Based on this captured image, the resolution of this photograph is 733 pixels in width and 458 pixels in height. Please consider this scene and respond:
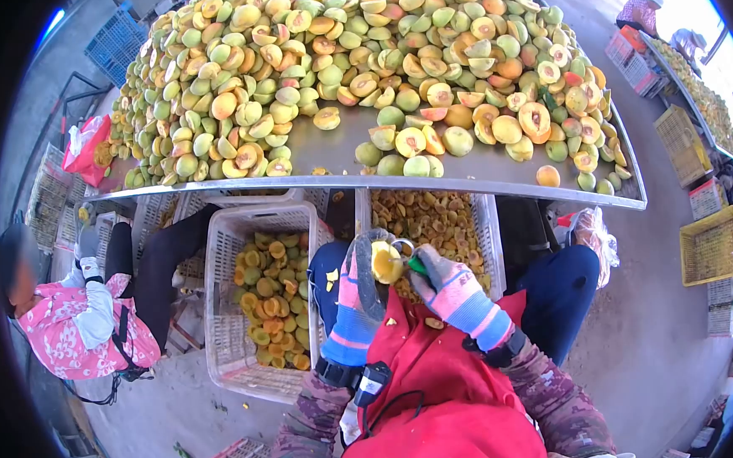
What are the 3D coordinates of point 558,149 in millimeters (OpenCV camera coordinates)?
(440, -187, 454)

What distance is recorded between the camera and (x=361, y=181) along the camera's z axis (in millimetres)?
473

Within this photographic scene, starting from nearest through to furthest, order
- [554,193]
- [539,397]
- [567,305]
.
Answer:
1. [539,397]
2. [567,305]
3. [554,193]

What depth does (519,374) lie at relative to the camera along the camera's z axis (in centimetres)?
25.3

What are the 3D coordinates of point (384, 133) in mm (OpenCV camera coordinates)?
(31, -182, 469)

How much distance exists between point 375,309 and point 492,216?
17.14 inches

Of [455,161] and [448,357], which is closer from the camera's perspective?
[448,357]

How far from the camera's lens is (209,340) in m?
0.608

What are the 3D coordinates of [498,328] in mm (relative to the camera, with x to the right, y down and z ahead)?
(159, 122, 267)

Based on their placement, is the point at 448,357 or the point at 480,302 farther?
the point at 448,357

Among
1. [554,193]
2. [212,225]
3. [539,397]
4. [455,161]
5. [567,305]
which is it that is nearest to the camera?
[539,397]

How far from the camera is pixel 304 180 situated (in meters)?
0.488

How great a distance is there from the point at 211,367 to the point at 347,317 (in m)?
0.612

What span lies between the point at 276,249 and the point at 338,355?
1.955 ft

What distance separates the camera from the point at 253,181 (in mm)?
501

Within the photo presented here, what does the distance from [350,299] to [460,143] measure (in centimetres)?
38.3

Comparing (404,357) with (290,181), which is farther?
(290,181)

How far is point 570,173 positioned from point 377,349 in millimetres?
599

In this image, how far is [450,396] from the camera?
0.310 metres

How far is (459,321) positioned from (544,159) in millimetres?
450

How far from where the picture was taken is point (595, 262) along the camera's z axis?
1.103 ft

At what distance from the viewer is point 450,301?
294 millimetres

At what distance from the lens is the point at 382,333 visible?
0.459 meters
